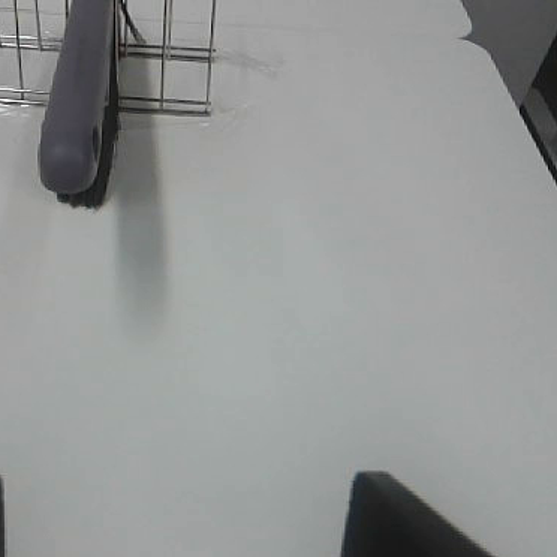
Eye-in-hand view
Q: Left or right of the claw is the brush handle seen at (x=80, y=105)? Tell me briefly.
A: Pretty sure it's left.
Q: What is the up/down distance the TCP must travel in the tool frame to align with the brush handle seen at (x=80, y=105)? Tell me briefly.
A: Move 1.8 inches up.
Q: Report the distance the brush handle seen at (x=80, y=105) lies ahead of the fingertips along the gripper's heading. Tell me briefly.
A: 11.6 inches forward.
